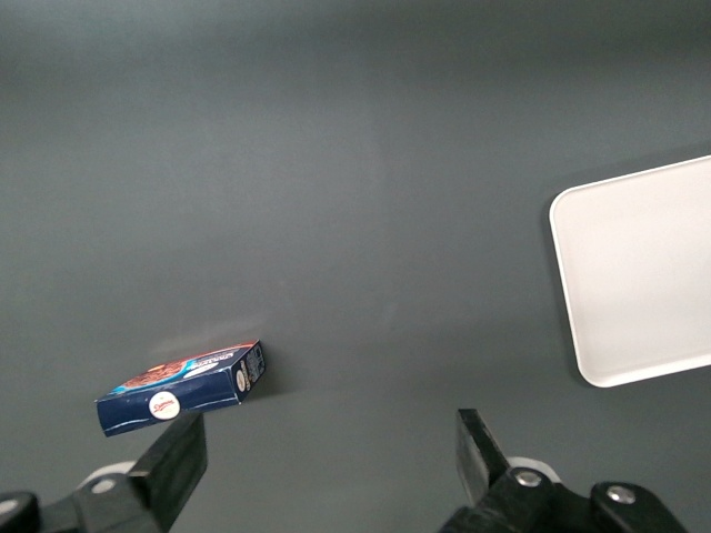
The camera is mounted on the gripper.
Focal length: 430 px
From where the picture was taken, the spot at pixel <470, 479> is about 126 millimeters away.
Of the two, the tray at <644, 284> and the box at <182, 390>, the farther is the tray.
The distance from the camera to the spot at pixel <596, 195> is 545 millimeters.
